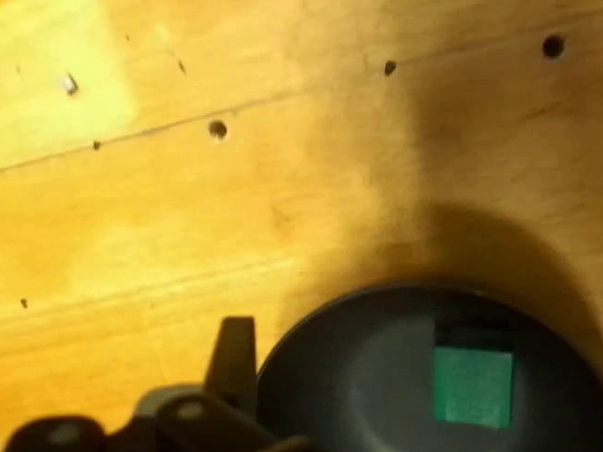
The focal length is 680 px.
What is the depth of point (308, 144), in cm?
34.4
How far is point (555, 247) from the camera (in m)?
0.33
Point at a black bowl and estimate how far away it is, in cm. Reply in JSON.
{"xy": [328, 383], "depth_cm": 37.2}
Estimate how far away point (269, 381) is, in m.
0.35
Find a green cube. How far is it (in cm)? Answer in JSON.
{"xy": [472, 388], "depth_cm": 34.4}
